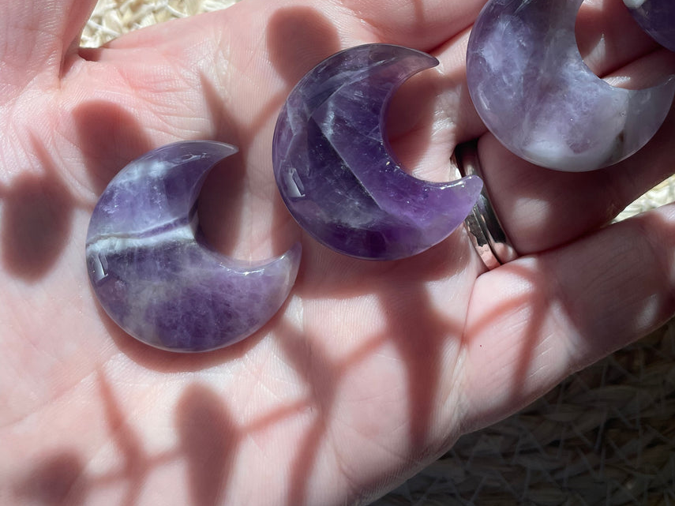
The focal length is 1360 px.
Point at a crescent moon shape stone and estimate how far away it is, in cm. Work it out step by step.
Location: (361, 161)
Edge pixels: (320, 63), (401, 257)
Size in pixels = √((401 - 320)² + (257 - 63)²) = 210 px
Real size ≈ 3.8 cm
Distance from the camera = focal length · real size / size in pixels = 1360 · 3.8 / 210 = 24.6 cm
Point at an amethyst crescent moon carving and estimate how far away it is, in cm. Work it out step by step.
Location: (177, 257)
Edge pixels: (118, 172), (234, 342)
Size in pixels = √((234 - 118)² + (342 - 172)²) = 206 px
Real size ≈ 3.8 cm
Distance from the camera = focal length · real size / size in pixels = 1360 · 3.8 / 206 = 25.1 cm
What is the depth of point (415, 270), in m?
0.26
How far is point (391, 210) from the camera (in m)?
0.24
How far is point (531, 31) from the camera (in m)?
0.25
